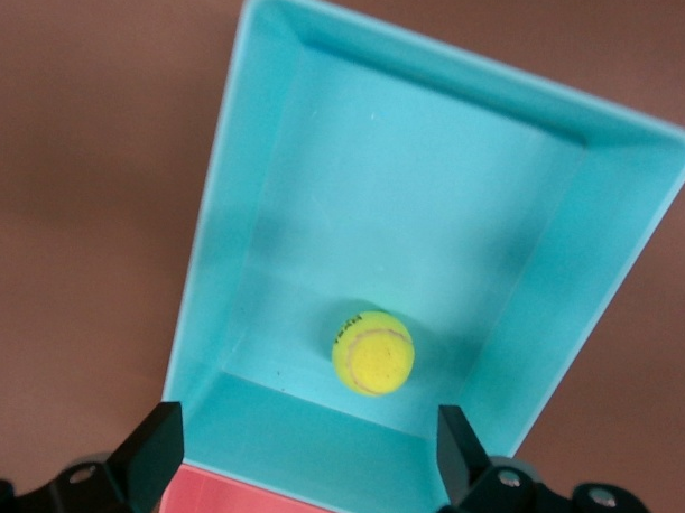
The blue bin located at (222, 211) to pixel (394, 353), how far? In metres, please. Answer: Approx. 0.155 meters
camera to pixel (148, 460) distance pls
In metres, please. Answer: Approx. 0.123 meters
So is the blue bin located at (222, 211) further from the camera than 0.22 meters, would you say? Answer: Yes
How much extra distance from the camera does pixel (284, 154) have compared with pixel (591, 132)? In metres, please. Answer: Approx. 0.045 meters
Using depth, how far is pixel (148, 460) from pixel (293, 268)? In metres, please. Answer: Approx. 0.241 meters
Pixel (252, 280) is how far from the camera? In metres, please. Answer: Approx. 0.366 meters
